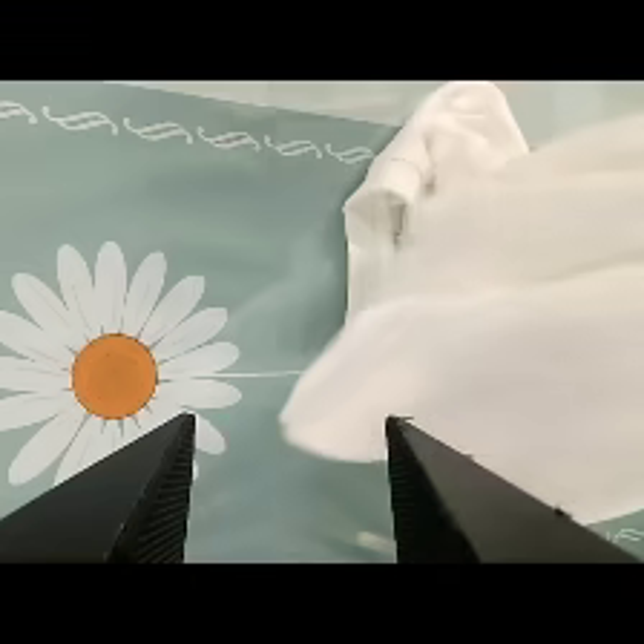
Pixel (401, 162) lies at roughly 15 in from the camera.
Along the camera's viewing axis, pixel (21, 493) is 11 in out.
As far as I can tell, pixel (363, 113) is 15 in from the camera.
The distance of pixel (61, 145) from pixel (363, 113) is about 6 in.
The actual distance between pixel (245, 294) and pixel (401, 162) is close to 5 in.
Comparing pixel (343, 441) and pixel (61, 145), the more distant object is pixel (343, 441).
Between pixel (21, 493) and pixel (343, 441), the distance is 6 in.
The camera depth at pixel (245, 294) is 13 in.
